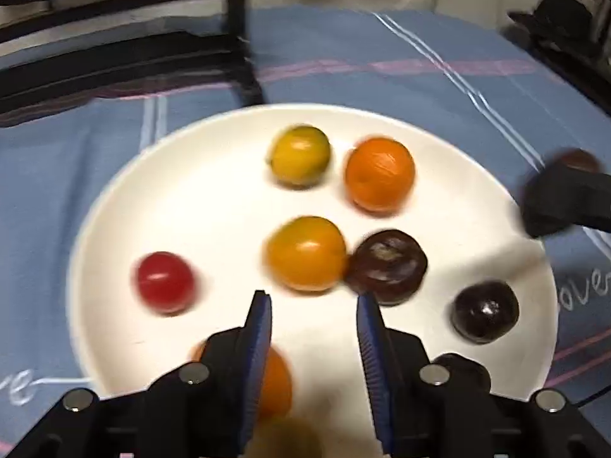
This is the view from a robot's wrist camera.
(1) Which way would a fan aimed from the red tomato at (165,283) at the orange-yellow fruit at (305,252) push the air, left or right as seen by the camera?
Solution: Right.
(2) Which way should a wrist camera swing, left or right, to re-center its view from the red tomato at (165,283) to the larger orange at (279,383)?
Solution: Right.
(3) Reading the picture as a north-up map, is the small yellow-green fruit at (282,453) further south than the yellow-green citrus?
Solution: Yes.
